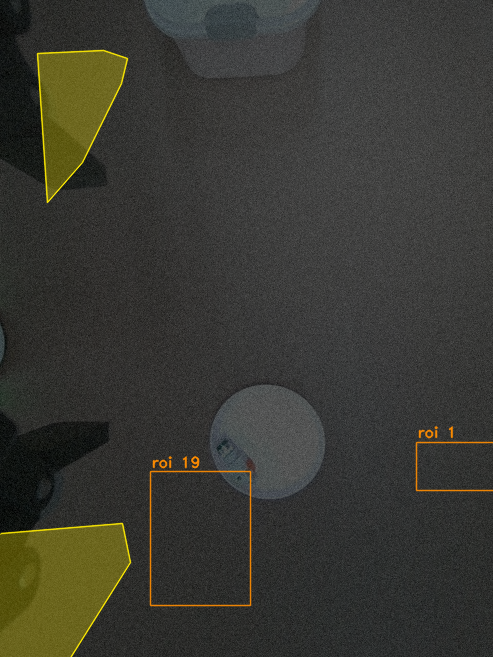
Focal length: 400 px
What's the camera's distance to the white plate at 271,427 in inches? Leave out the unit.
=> 25.6
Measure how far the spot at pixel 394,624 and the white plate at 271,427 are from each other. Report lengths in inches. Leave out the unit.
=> 14.6
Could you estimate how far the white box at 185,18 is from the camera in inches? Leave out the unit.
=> 20.0
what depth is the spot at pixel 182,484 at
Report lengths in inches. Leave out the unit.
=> 26.5
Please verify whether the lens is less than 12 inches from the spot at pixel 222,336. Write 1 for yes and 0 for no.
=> 0
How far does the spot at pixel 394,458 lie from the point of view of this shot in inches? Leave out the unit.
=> 24.9
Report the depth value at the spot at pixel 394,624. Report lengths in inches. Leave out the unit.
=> 24.9
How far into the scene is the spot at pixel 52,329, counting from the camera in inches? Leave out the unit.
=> 27.5
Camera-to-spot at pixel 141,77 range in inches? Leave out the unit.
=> 26.7
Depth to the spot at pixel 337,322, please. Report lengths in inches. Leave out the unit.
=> 25.3
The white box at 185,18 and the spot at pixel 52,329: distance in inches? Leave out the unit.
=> 20.3
